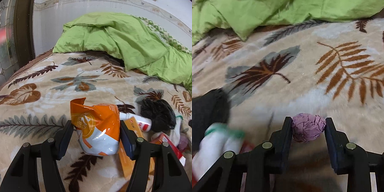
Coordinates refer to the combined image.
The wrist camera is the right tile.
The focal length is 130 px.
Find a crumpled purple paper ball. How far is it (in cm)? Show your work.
Location: (307, 127)
Endpoints: (308, 141), (309, 113)
Apparent size = √((309 - 308)² + (141 - 113)²) = 28 px
Real size ≈ 2.6 cm
Distance from the camera = focal length × real size / apparent size = 130 × 2.6 / 28 = 12.1 cm
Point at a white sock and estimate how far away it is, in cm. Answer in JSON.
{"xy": [214, 143], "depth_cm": 9.6}
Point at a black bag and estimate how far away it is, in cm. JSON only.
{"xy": [202, 114], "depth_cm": 11.3}
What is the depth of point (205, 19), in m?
0.29
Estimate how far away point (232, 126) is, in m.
0.16
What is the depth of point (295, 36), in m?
0.29
